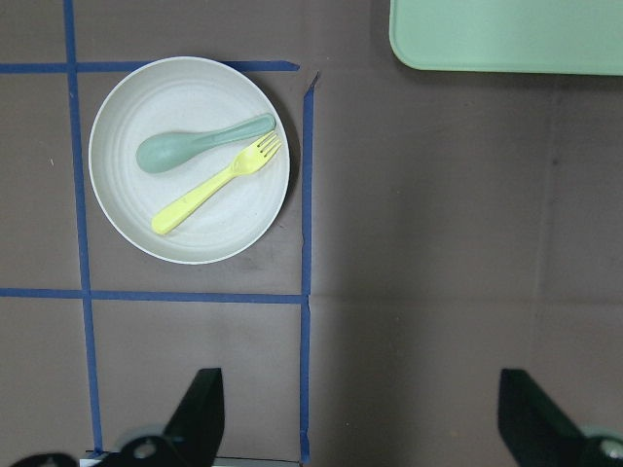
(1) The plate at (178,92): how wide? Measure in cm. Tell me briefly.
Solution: The width across the plate at (178,92) works out to 20.0 cm.
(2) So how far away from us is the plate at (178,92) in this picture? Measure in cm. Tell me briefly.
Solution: From the lens, the plate at (178,92) is about 45.3 cm away.
